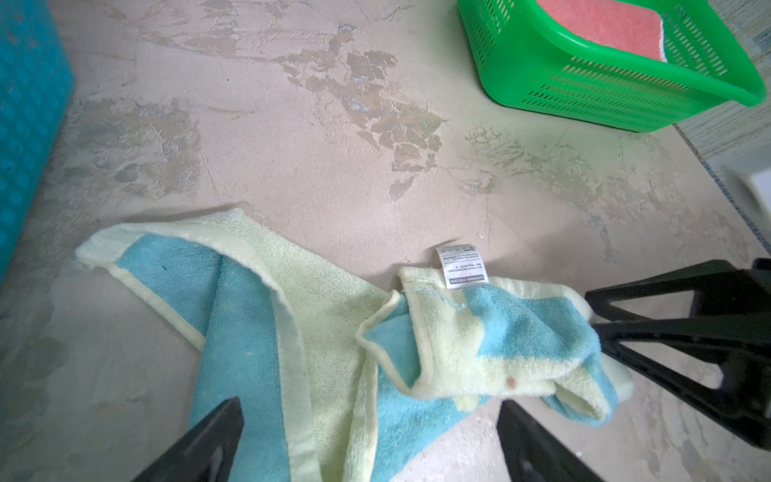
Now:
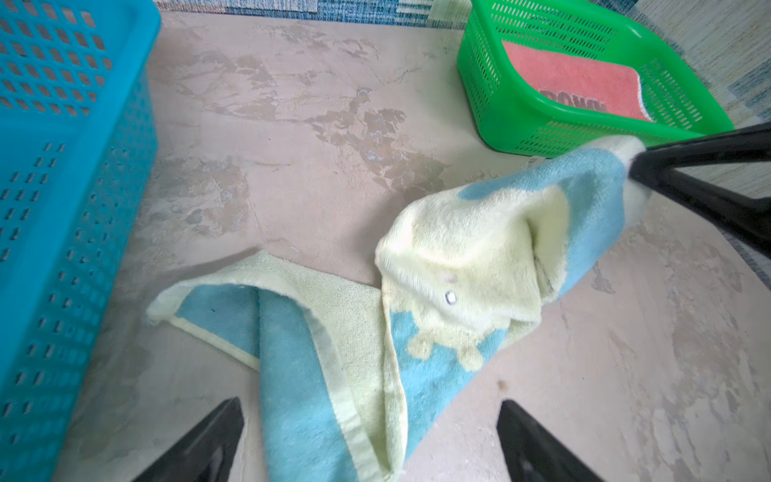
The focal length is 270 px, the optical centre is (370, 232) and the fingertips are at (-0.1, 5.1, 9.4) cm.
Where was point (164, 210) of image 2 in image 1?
[85, 164]
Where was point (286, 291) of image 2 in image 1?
[251, 262]
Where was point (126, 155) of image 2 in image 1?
[26, 82]
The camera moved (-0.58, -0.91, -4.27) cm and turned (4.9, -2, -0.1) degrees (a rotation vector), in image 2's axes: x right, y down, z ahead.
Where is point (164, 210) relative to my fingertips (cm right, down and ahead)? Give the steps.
In image 1: (85, 164)
Lens distortion: small
With the camera's turn undone = (85, 164) rotated by (-4.9, 2, 0.1) degrees = (109, 190)
Shift in x = 109 - 164 = -55 px
Pixels from centre = 109 - 370 = -261 px
Depth = (focal length * move right - pixels from centre * move ahead) / shift = (270 * (-0.58) - (-261) * (-4.27)) / (-55) = (-156.6 - 1114.47) / (-55) = -1271.07 / (-55) = 23.1 cm
Right of the camera = (x - centre x) * depth / focal length = (164 - 370) * 23.1 / 270 = -17.6 cm
Down from the camera = (y - centre y) * depth / focal length = (210 - 232) * 23.1 / 270 = -1.9 cm
From the fingertips = (right, down, depth) - fingertips = (-17.6, -1.9, 23.1) - (-0.1, 5.1, 9.4) = (-17.5, -7.0, 13.7) cm
Would closing now pinch that exact spot? no
